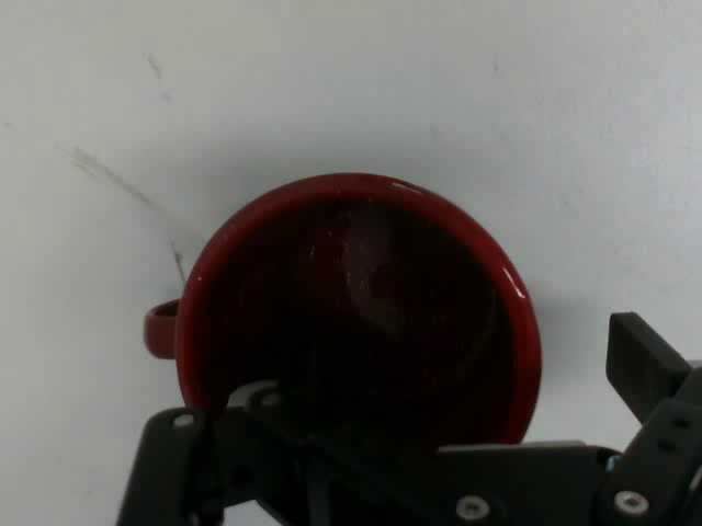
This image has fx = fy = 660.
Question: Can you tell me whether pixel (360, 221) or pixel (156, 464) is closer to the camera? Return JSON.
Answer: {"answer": "pixel (156, 464)"}

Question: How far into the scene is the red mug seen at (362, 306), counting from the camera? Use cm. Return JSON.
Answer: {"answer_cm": 24.4}

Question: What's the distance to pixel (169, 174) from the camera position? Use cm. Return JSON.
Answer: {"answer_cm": 26.6}

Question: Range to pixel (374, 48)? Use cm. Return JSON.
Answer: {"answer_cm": 24.4}

